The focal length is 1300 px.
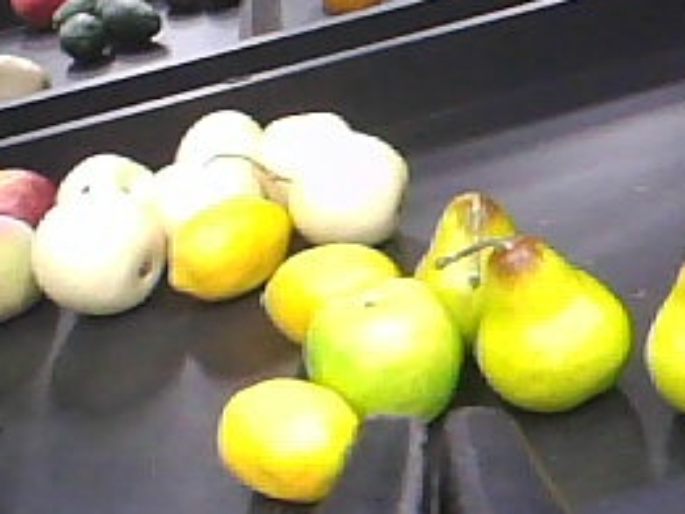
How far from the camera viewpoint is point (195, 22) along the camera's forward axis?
64.89 inches

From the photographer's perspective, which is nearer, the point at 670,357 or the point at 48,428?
the point at 670,357

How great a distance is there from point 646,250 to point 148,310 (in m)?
0.332

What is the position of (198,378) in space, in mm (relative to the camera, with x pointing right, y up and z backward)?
(-85, -72, -780)

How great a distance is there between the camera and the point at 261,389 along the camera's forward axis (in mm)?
645

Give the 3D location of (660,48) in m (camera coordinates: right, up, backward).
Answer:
(0.279, 0.183, -1.124)

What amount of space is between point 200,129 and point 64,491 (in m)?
0.370

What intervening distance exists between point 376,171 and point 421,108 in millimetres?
272

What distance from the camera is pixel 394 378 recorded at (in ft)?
2.068

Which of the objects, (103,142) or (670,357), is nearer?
(670,357)

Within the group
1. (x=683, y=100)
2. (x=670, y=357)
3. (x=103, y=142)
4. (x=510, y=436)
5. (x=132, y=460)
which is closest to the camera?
(x=510, y=436)

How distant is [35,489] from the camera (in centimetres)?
70.7

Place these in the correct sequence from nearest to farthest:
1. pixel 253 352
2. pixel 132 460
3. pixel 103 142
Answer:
pixel 132 460 → pixel 253 352 → pixel 103 142

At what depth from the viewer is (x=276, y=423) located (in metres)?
0.618

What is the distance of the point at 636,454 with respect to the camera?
0.598 m

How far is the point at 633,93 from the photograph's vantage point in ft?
3.443

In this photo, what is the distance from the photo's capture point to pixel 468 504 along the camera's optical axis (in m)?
0.100

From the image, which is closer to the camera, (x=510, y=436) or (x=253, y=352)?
(x=510, y=436)

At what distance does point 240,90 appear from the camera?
1.093 metres

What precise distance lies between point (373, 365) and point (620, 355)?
0.120m

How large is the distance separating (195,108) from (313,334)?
18.77 inches

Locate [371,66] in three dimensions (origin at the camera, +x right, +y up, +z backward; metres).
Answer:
(0.024, 0.162, -1.100)

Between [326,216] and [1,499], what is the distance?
275mm
